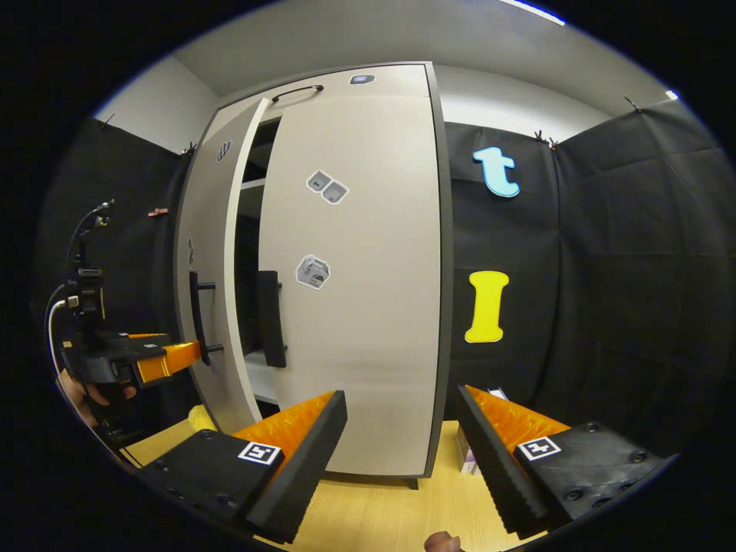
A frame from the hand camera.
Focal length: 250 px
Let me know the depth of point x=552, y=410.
It's about 0.709 meters away.
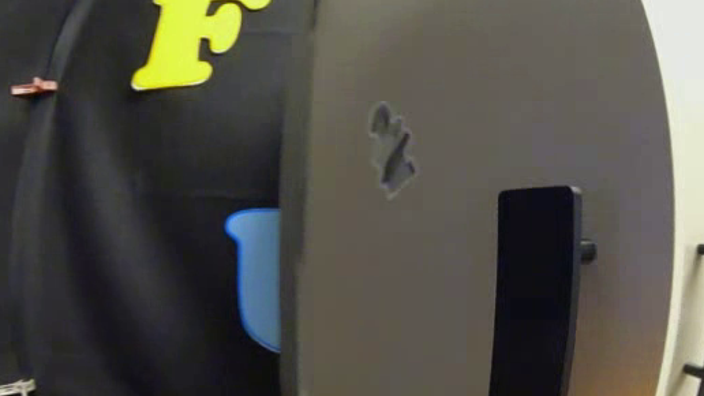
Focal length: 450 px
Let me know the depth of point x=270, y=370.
It's about 0.782 meters away.
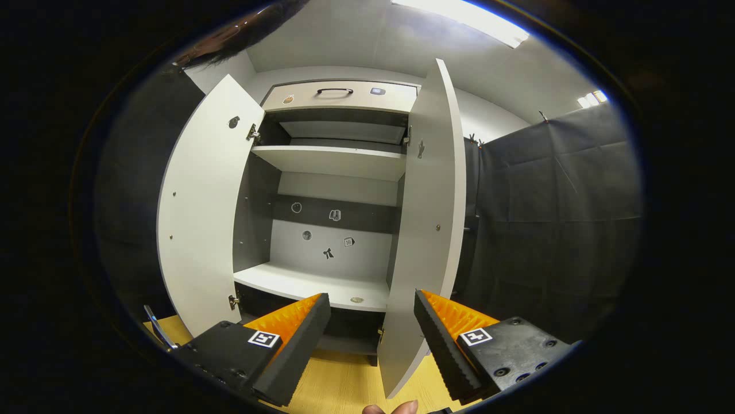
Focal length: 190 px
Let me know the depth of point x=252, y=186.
It's about 0.499 meters away.
